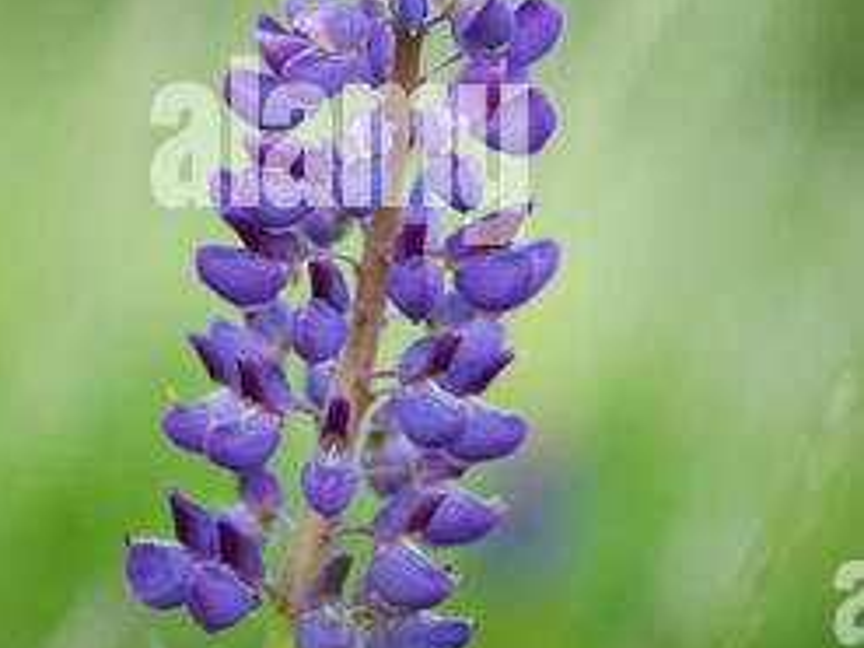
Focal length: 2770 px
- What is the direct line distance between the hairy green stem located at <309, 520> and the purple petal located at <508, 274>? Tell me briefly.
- 2.0 inches
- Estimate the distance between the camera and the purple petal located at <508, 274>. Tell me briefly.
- Close to 16.7 inches.
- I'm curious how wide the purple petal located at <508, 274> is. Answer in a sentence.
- My estimate is 0.3 inches.
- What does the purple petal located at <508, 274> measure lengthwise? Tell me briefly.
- Approximately 0.6 inches.
